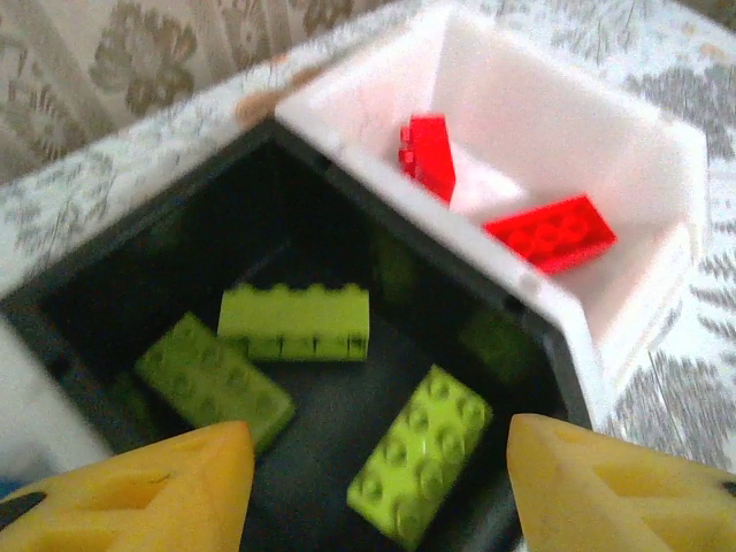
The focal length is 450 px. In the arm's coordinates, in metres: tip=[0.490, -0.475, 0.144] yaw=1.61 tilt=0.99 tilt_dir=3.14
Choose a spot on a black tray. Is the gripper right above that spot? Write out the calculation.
Black tray: pixel (207, 219)
Where the gripper would land: (366, 485)
Offset right in the picture ≈ -0.065 m
Offset up in the picture ≈ 0.095 m
Picture right, in the arm's axes = (cos(yaw), sin(yaw)) = (cos(1.61), sin(1.61)) = (-0.039, 0.999)
Picture up, in the arm's axes = (-sin(yaw), cos(yaw)) = (-0.999, -0.039)
Move = offset right × picture right + offset up × picture up = -0.065 × (-0.039, 0.999) + 0.095 × (-0.999, -0.039) = (-0.092, -0.069) m
New position = tip + move = (0.490, -0.475) + (-0.092, -0.069) = (0.398, -0.544) m
Distance to move = √((-0.092)² + (-0.069)²) = 0.115 m
Lined up (within 0.02 m)? 0.115 ≥ 0.02, so no
